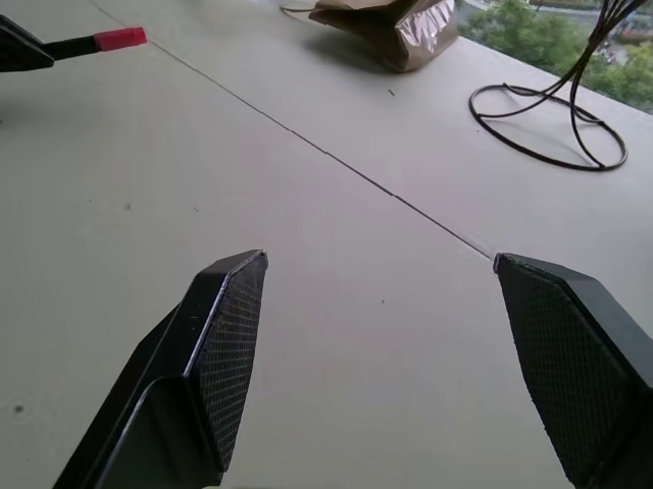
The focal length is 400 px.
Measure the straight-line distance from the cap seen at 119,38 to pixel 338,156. Straight-line distance, the cap seen at 119,38 to pixel 338,156: 17.4 centimetres.
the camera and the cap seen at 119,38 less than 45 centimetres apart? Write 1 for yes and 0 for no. 1
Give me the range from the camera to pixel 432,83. The z-distance from the camera to pixel 432,83 is 44.3 centimetres.
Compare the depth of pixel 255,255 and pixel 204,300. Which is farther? Between pixel 255,255 and pixel 204,300, the object deeper in the scene is pixel 255,255.
